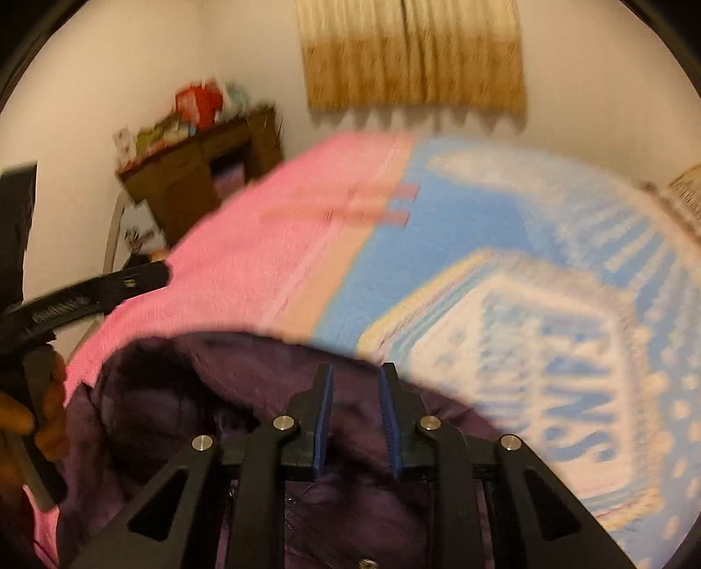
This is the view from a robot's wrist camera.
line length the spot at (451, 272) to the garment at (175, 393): 0.312 m
